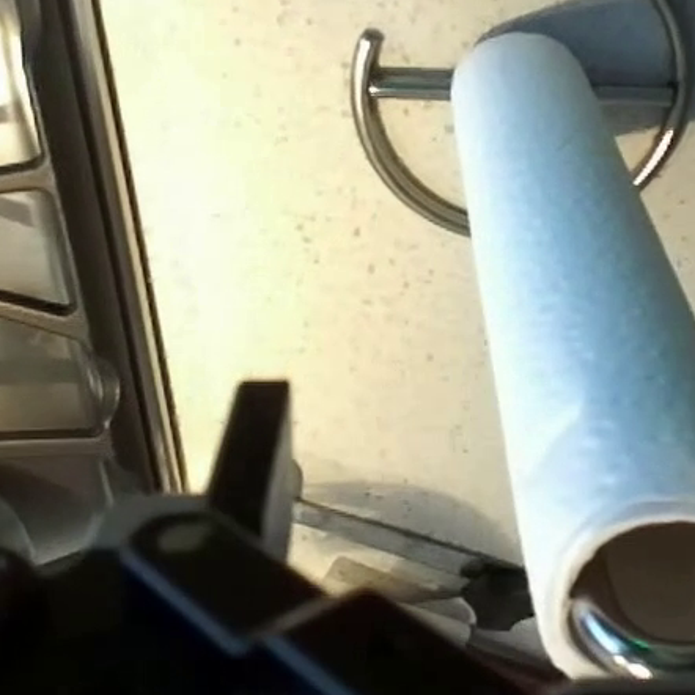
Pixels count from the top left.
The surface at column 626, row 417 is 26.0 centimetres above the work surface.
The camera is 44.7 centimetres above the work surface.
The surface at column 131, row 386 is 2.8 centimetres above the work surface.
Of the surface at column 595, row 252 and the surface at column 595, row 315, the surface at column 595, row 315 is higher.
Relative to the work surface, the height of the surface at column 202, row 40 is 0.0 centimetres.
